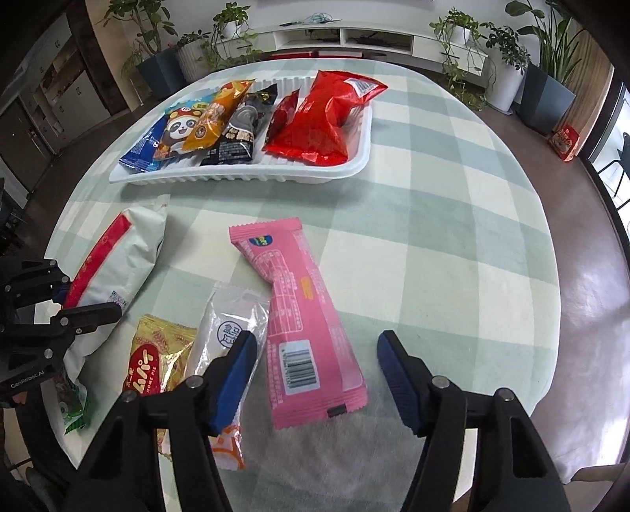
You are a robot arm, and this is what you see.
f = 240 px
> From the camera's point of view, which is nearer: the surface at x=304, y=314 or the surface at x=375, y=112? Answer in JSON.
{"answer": "surface at x=304, y=314"}
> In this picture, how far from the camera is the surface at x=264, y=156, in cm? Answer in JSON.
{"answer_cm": 19.1}
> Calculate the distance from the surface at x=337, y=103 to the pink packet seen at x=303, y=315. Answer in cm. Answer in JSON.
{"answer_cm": 16.3}
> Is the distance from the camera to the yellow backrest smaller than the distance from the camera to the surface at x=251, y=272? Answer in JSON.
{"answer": null}
